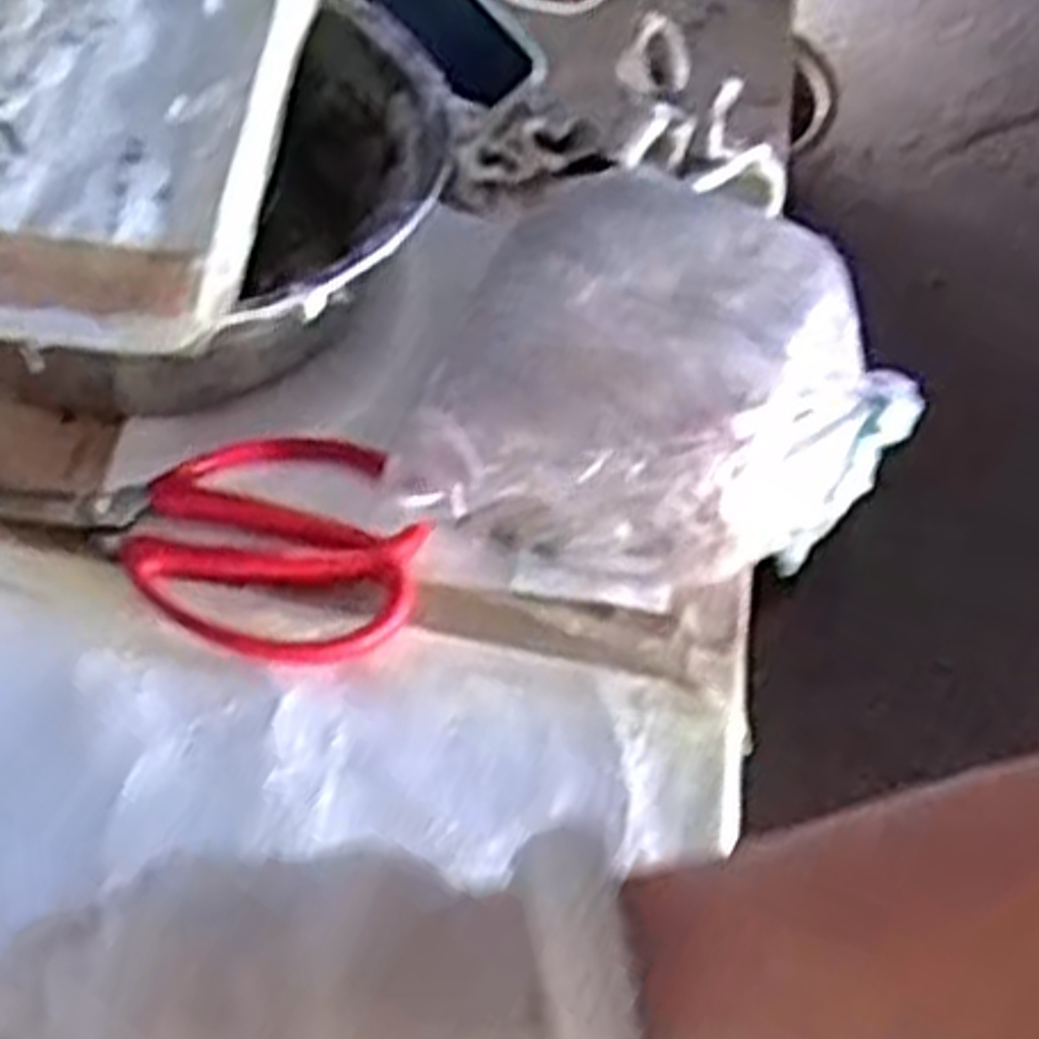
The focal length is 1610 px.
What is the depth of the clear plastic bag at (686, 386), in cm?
53.7
